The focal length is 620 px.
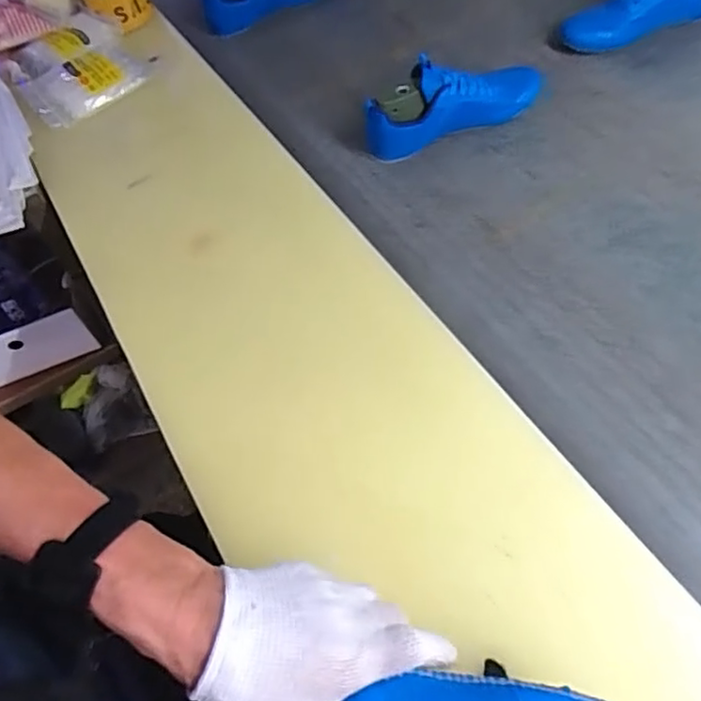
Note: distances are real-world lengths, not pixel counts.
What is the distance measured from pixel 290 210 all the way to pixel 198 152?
15.7 cm

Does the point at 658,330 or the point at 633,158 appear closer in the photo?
the point at 658,330

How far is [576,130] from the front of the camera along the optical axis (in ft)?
2.553

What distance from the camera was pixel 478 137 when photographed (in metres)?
0.784

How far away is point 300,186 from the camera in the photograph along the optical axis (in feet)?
2.101

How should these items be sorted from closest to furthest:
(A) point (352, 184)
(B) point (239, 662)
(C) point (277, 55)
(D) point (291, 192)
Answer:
(B) point (239, 662)
(D) point (291, 192)
(A) point (352, 184)
(C) point (277, 55)

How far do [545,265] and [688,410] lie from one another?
0.643ft

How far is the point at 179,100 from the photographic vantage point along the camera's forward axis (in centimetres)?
75.2

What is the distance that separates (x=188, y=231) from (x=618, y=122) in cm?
55.3

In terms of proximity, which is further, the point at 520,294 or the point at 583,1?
the point at 583,1

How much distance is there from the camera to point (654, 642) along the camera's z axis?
1.418 ft

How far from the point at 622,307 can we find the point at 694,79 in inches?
15.92

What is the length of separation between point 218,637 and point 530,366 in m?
0.394

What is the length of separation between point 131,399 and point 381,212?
0.703 metres

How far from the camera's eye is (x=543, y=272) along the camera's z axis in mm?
672

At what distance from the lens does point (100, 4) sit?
2.772ft

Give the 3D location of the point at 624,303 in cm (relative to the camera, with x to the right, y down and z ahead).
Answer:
(27.6, -5.1, 64.8)

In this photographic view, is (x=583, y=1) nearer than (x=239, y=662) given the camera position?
No

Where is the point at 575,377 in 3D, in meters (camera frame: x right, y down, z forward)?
(0.211, 0.023, 0.605)

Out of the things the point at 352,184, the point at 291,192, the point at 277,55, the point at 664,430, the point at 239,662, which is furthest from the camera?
the point at 277,55

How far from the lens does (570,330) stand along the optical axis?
2.075 feet

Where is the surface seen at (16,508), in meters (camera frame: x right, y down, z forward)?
(-0.181, 0.085, 0.332)

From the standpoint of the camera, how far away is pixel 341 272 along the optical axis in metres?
0.604
